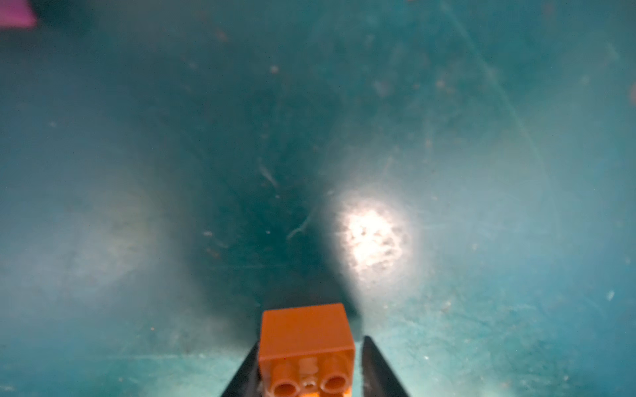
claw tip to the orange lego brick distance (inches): 1
